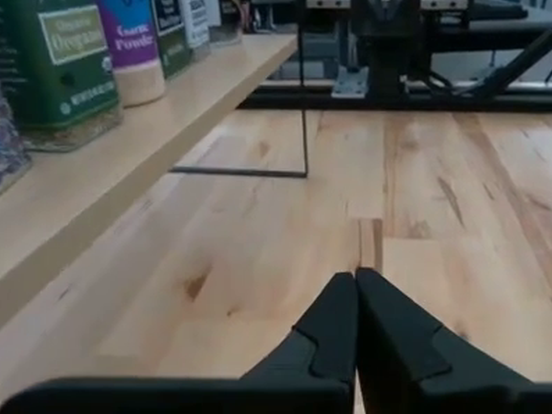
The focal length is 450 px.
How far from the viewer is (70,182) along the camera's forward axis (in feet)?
0.469

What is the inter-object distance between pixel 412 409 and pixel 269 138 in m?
0.499

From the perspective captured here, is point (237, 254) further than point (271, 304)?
Yes

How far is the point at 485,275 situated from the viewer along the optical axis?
11.97 inches

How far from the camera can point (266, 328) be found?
0.282 metres

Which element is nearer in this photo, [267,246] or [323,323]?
[323,323]

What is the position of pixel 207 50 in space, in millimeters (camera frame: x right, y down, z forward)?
(-43, -100, 294)

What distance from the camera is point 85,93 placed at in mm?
165

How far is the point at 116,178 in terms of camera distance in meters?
0.145

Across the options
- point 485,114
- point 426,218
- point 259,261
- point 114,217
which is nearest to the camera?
point 114,217

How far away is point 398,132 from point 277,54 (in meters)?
0.279

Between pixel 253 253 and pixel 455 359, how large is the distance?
11.53 inches

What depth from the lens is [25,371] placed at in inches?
10.64

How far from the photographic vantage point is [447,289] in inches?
11.68

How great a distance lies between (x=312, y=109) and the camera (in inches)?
24.79

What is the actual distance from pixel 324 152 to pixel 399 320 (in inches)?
17.22

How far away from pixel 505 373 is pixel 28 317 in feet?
1.059

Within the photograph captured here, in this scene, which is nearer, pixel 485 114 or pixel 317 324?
pixel 317 324

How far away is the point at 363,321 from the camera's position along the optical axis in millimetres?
79

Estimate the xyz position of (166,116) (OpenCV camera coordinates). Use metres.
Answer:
(-0.046, -0.038, 0.195)

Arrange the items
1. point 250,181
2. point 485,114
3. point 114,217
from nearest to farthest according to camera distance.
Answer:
point 114,217
point 250,181
point 485,114

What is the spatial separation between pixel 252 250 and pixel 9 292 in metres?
0.252

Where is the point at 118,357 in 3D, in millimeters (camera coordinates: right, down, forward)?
(-92, 89, 273)
